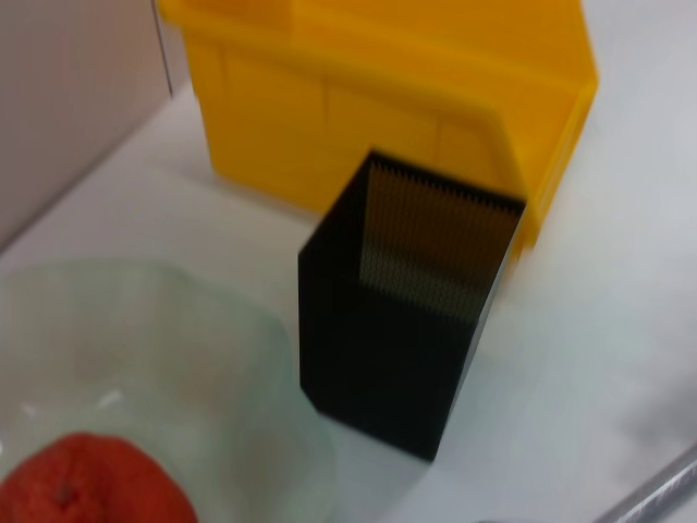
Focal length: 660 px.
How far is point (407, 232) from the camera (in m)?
0.311
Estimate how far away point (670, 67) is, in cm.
53.1
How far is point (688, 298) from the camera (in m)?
0.384
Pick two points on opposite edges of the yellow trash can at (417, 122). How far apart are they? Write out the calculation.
Physical size ≈ 22.7 cm
Endpoints: (204, 122), (583, 122)
Apparent size = 583 - 204 = 379 px
